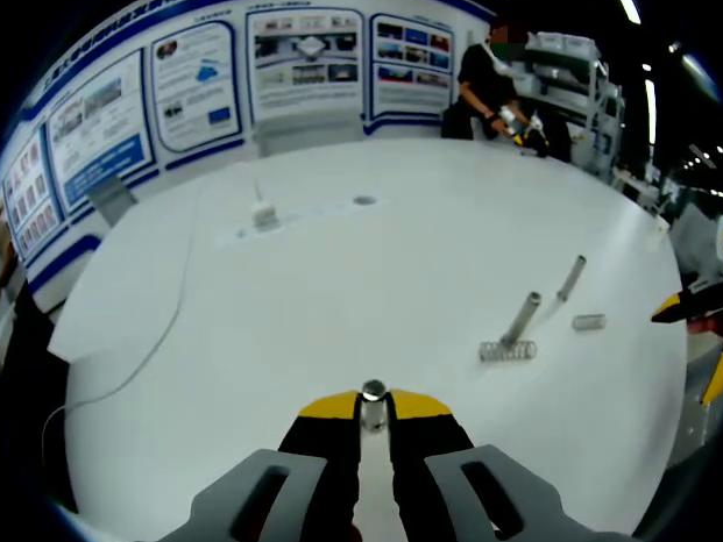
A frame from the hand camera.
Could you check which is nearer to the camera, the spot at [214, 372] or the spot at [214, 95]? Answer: The spot at [214, 372].
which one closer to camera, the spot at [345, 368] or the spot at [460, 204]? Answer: The spot at [345, 368].
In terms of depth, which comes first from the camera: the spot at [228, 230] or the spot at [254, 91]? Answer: The spot at [228, 230].
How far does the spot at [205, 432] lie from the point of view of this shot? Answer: 128 mm.
